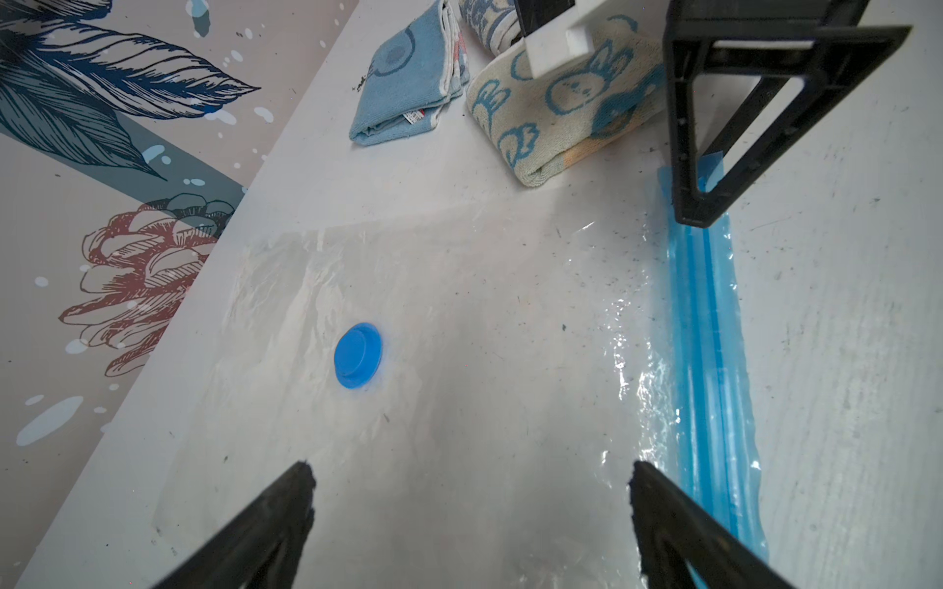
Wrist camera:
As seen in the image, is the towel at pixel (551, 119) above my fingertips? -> Yes
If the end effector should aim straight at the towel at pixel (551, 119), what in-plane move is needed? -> Right: 0.065 metres; up: 0.081 metres
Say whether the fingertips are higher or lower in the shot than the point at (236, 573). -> Higher
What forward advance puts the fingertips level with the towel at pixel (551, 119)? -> 0.228 metres
